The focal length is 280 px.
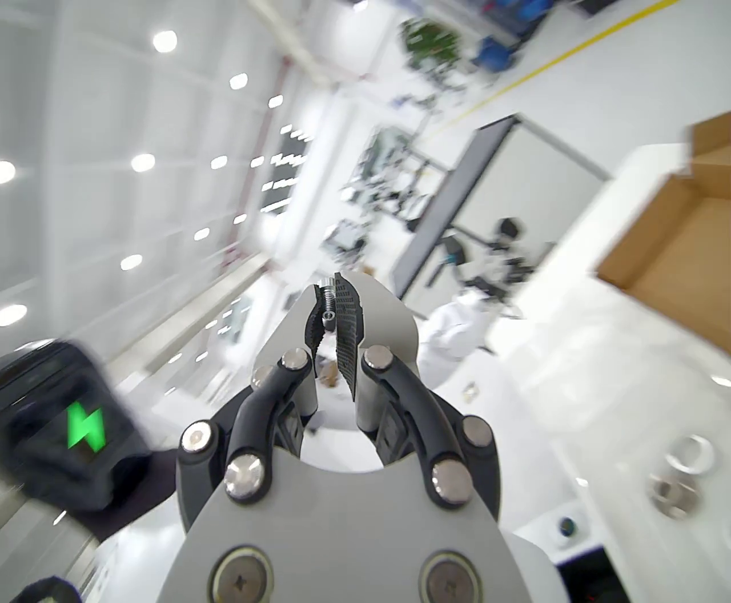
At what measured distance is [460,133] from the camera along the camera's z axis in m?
4.40

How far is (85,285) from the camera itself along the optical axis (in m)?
3.34

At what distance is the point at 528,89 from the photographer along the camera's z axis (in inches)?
122.70

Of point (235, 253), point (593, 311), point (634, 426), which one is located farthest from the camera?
point (235, 253)

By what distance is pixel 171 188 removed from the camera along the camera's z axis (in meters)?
3.81

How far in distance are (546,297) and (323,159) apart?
5.42 meters

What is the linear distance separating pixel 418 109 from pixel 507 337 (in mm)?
5069

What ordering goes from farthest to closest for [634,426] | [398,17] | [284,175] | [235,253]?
1. [235,253]
2. [284,175]
3. [398,17]
4. [634,426]

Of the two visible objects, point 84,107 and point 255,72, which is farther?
point 255,72

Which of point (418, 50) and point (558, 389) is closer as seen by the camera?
point (558, 389)

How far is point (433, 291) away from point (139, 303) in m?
4.95

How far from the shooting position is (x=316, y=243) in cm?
608.6

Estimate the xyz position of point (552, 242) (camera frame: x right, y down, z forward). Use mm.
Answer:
(693, -156, 906)

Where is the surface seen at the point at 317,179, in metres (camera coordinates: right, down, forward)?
(-0.687, -2.197, 5.504)

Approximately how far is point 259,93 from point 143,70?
2028 mm

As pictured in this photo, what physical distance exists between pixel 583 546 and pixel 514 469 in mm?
723

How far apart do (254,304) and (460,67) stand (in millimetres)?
5912

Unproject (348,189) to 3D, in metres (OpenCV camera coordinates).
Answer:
(-0.078, -1.896, 5.241)

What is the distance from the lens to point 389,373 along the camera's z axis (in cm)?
8.2

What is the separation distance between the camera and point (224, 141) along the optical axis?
425.6cm

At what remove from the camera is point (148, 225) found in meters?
3.77

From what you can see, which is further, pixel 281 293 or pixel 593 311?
pixel 281 293

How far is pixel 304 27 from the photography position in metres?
4.22
